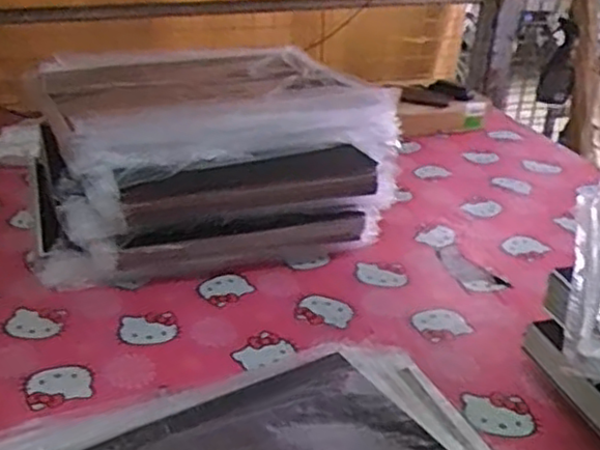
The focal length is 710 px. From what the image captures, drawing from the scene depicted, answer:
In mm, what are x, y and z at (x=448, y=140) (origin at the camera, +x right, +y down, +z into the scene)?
(334, -191, 1630)

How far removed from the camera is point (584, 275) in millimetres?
811

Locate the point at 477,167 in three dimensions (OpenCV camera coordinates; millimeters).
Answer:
(374, -122, 1530)

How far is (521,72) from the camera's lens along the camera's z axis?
225.6cm

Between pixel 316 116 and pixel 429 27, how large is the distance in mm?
1128

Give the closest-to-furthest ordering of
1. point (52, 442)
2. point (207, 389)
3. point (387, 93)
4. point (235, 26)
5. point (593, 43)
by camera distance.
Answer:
point (52, 442)
point (207, 389)
point (387, 93)
point (235, 26)
point (593, 43)

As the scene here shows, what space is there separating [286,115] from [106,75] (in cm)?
32.4

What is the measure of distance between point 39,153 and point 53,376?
0.607m

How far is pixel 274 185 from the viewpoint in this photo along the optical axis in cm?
102.5

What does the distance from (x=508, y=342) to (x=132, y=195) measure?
53.8 cm

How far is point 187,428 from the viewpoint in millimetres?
760

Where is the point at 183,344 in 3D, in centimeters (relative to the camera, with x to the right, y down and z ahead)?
(-15.2, 15.7, 92.7)

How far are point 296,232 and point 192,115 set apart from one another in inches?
9.07

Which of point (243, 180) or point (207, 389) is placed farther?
point (243, 180)

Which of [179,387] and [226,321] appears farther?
[226,321]

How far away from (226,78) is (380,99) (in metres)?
0.266

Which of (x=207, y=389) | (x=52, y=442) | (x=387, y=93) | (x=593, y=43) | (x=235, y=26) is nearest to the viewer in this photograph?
(x=52, y=442)

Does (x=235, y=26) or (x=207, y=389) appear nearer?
(x=207, y=389)

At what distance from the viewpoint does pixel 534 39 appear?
2188mm

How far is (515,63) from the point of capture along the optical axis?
7.296 ft

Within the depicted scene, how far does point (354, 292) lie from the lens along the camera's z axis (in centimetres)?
107.9

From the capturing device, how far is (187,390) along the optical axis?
0.820 m

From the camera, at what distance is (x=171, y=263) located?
3.317 feet
